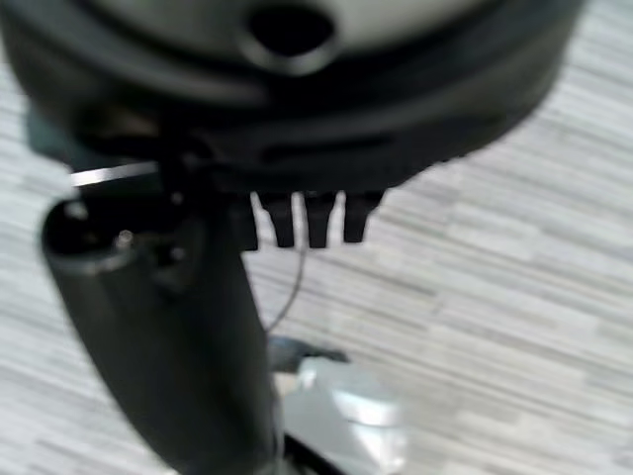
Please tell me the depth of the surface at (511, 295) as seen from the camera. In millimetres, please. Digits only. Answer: 619
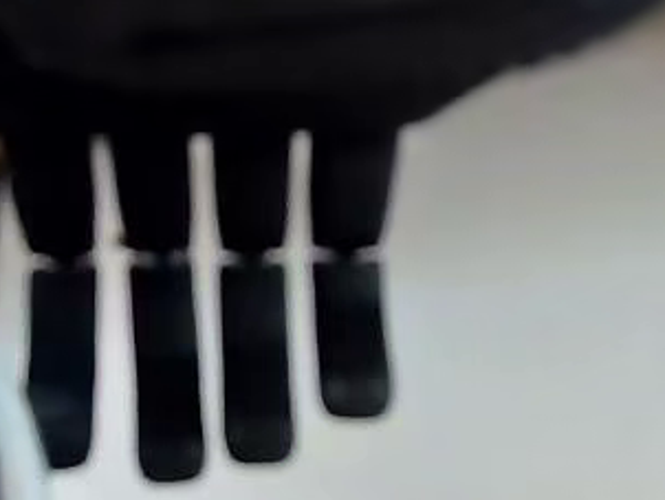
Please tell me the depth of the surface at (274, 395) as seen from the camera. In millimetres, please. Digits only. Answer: 112
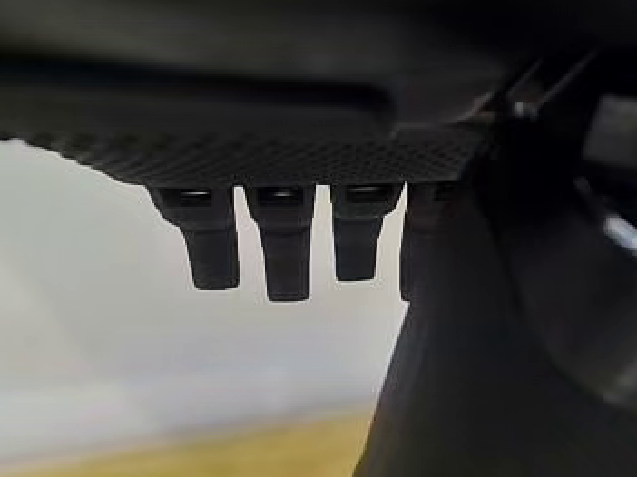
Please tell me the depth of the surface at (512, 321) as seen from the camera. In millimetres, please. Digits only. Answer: 60
